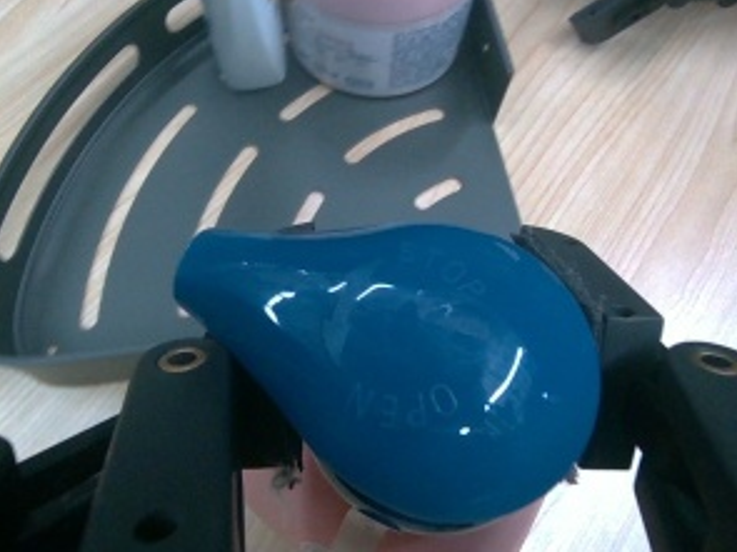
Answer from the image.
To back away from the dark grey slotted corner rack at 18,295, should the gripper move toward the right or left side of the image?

Right

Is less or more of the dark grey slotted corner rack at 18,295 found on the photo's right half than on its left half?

Less

